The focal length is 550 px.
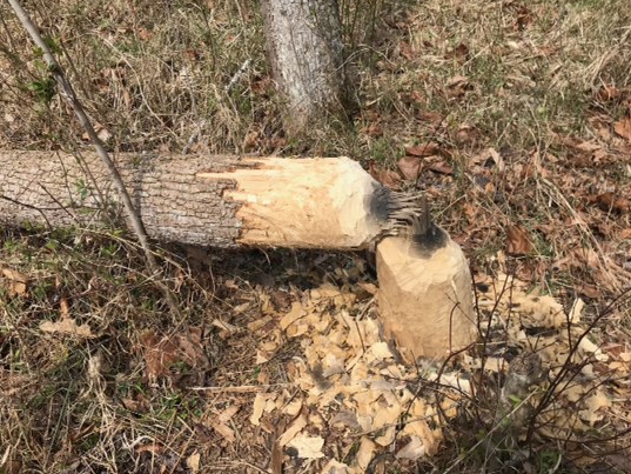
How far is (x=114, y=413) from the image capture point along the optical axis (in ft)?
7.45

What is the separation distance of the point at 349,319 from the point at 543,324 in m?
0.84

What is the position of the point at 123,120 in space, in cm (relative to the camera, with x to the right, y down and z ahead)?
(-115, -70, 324)

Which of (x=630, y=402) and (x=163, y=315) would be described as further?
(x=163, y=315)

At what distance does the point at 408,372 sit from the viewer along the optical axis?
2284 millimetres

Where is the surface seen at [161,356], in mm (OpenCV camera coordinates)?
(-690, 537, 2438)

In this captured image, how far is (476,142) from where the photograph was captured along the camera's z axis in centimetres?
314

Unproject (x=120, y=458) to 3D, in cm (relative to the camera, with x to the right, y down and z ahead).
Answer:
(-79, 89, 219)

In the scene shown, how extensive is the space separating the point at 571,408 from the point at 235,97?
2.39 metres

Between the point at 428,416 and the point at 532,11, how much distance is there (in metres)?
3.02

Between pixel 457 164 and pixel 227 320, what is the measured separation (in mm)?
1486

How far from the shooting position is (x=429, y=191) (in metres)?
2.94

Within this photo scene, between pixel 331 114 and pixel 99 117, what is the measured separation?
53.8 inches

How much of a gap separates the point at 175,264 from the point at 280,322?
1.87ft

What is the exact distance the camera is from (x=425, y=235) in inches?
83.6

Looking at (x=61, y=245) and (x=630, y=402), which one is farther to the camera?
(x=61, y=245)

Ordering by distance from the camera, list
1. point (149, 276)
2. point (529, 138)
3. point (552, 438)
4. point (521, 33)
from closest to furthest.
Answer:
point (552, 438) → point (149, 276) → point (529, 138) → point (521, 33)

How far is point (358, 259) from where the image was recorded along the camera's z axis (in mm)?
2709

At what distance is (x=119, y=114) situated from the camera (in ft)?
10.6

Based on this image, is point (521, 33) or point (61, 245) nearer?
point (61, 245)

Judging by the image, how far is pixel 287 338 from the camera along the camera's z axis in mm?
2551

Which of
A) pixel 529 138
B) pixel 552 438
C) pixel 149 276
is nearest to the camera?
pixel 552 438

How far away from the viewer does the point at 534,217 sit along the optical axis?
280cm
